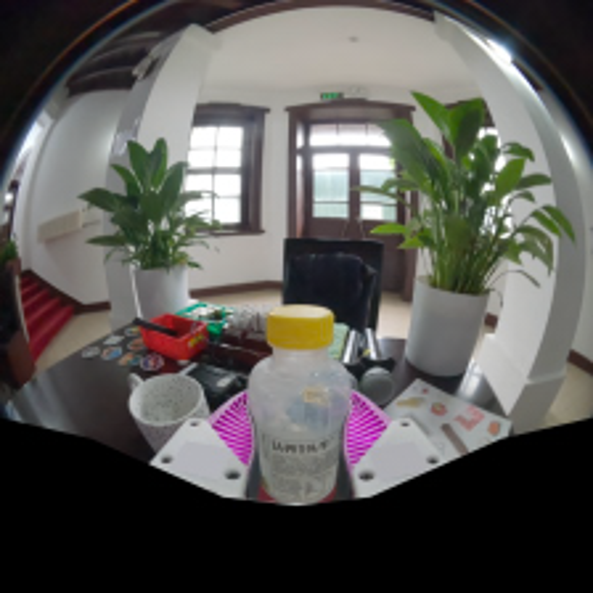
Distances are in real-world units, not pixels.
Please compute the straight-line distance between the spot at pixel [329, 133] and the spot at pixel [416, 176]. 350.7 cm
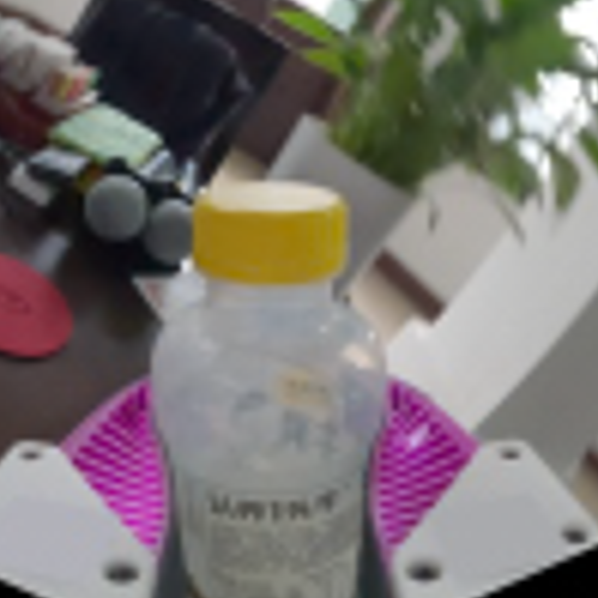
Please compute the straight-line distance between the spot at pixel [419, 117] and the spot at pixel [510, 504]. 49.5 cm
